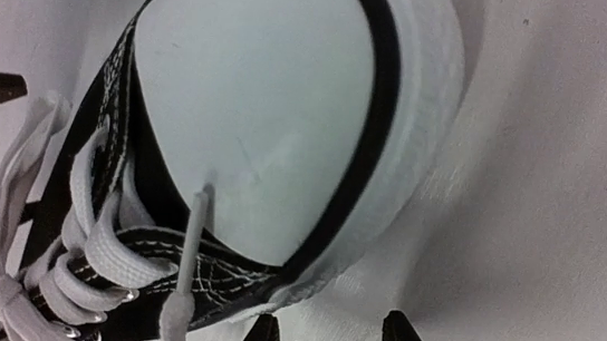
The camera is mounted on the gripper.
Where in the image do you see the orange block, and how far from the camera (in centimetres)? I'd need a view that shows the orange block, and this one doesn't.
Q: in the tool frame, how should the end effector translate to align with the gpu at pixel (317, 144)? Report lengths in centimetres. I'd need a view that shows the gpu, and this one doesn't.
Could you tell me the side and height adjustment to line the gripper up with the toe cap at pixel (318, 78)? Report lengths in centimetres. left: 0.5 cm, then up: 6.7 cm
